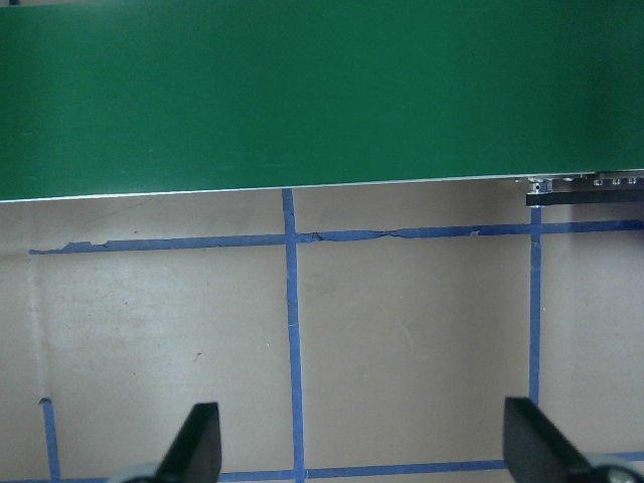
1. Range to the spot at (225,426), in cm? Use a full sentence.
The depth of the spot at (225,426) is 46.9 centimetres.
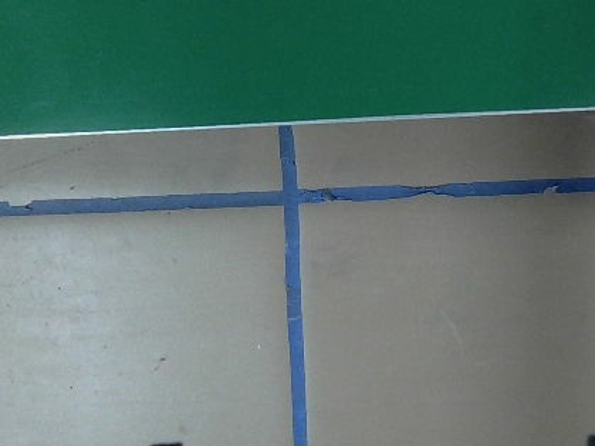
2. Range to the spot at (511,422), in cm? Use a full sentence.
The depth of the spot at (511,422) is 46.6 centimetres.
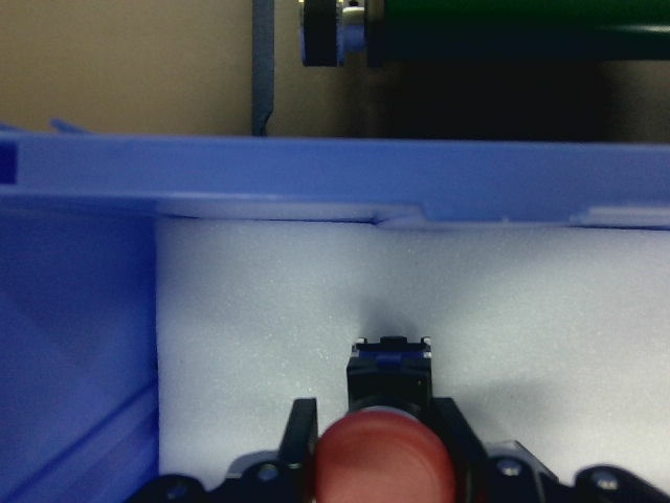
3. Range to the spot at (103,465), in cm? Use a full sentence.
The depth of the spot at (103,465) is 16.5 centimetres.
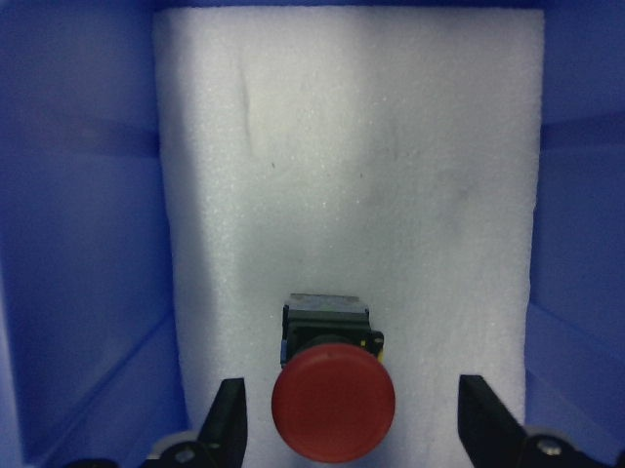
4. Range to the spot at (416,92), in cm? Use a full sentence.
The depth of the spot at (416,92) is 20.0 centimetres.
